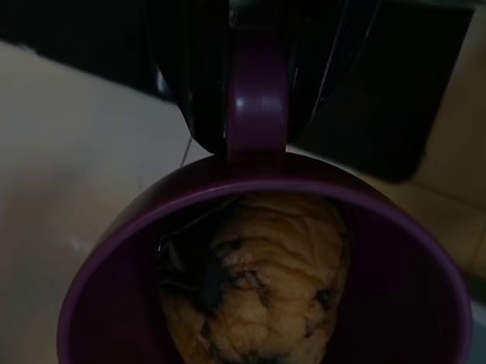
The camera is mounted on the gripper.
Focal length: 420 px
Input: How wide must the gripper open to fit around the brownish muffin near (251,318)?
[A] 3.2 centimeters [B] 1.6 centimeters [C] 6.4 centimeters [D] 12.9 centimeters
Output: [C]
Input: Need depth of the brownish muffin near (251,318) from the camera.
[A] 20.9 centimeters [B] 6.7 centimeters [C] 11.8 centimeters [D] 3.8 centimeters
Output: [C]
